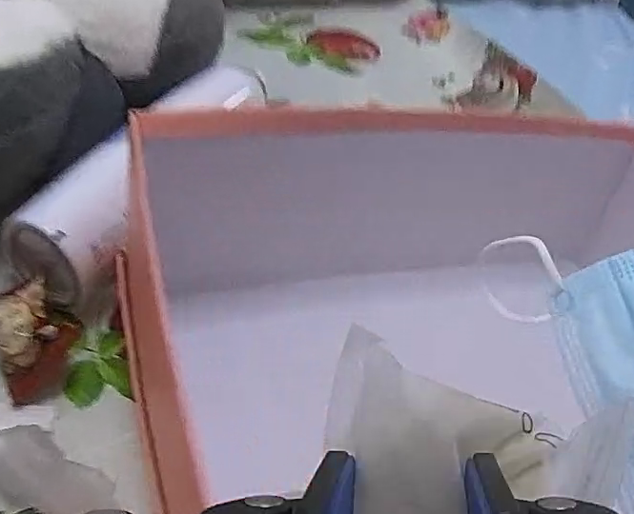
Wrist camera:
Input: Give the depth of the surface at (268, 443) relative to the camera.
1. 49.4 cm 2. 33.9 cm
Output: 2
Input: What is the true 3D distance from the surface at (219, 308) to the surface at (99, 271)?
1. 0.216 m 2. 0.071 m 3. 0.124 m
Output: 2
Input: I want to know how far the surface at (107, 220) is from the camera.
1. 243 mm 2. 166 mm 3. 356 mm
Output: 3
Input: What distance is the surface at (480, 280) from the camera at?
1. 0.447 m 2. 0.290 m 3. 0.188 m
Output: 1
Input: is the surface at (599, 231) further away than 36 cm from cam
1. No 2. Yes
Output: 2
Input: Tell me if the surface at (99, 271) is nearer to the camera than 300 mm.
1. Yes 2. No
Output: 2
